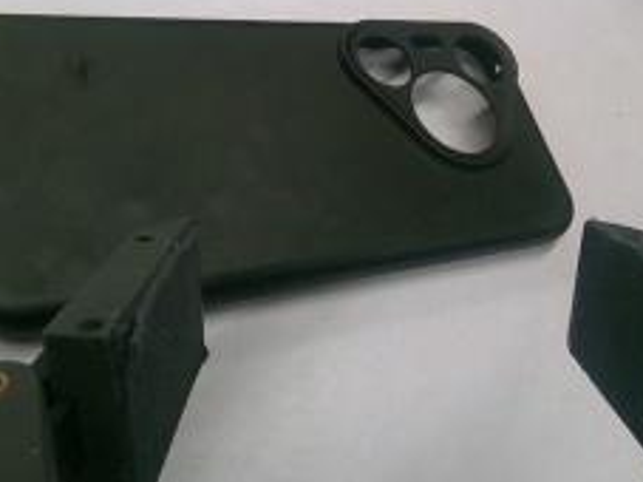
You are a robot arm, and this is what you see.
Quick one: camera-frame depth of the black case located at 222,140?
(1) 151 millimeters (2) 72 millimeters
(1) 151 millimeters
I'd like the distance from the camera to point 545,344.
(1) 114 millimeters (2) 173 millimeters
(2) 173 millimeters
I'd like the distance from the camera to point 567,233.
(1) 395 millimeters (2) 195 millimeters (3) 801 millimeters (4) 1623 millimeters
(2) 195 millimeters
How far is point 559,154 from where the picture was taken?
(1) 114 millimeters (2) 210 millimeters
(2) 210 millimeters
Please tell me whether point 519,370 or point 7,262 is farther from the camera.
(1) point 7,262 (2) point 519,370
(2) point 519,370
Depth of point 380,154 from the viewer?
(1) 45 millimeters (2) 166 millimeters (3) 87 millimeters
(2) 166 millimeters
